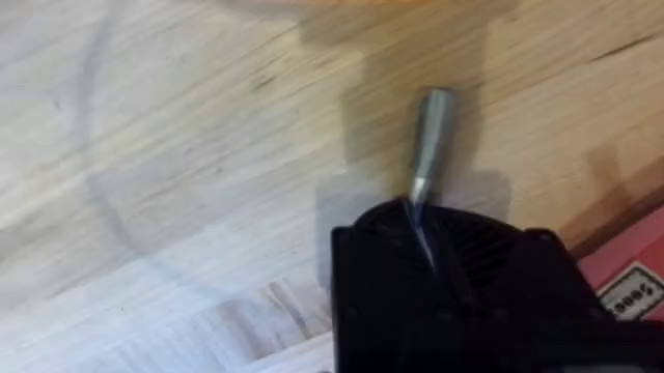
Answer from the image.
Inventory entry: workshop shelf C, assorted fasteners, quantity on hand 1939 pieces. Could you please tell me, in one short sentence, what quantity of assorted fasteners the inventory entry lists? The entry lists 1939 pieces.
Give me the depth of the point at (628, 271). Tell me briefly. 18.5 centimetres or so.
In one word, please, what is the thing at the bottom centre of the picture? Gripper
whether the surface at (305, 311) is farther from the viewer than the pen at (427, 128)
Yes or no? yes
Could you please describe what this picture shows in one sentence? A black gripper holds a slim silver-grey, pen-like object above a light wooden surface, with part of a pink-red item bearing a label at the right edge.
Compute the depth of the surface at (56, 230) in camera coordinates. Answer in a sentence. Its depth is about 20.4 centimetres.
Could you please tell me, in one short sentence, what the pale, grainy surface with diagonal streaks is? It is a wooden tabletop.
